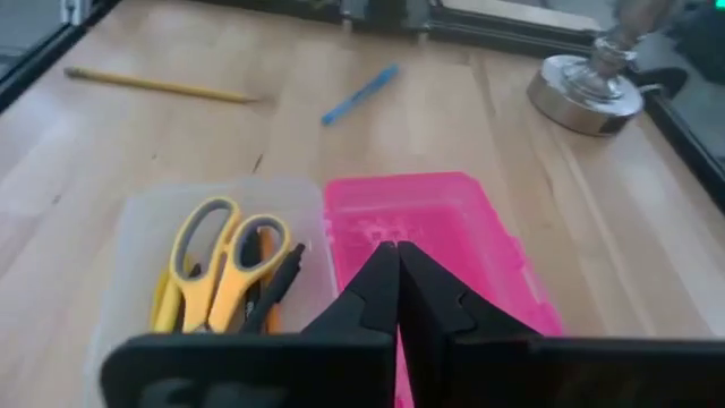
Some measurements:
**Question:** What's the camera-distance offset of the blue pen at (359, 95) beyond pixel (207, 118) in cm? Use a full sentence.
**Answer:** The depth offset of the blue pen at (359, 95) relative to pixel (207, 118) is 5.8 cm.

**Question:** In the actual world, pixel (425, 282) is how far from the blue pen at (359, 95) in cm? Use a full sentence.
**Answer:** Measured point to point, pixel (425, 282) and the blue pen at (359, 95) are 36.5 cm apart.

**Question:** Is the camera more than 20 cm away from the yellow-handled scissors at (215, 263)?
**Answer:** Yep

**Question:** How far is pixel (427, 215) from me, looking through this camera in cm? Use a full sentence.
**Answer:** Measured from the camera, pixel (427, 215) is 31.7 cm away.

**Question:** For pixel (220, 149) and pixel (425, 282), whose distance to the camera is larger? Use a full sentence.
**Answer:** Checking pixel (220, 149) against pixel (425, 282), the farther from the camera turns out to be pixel (220, 149).

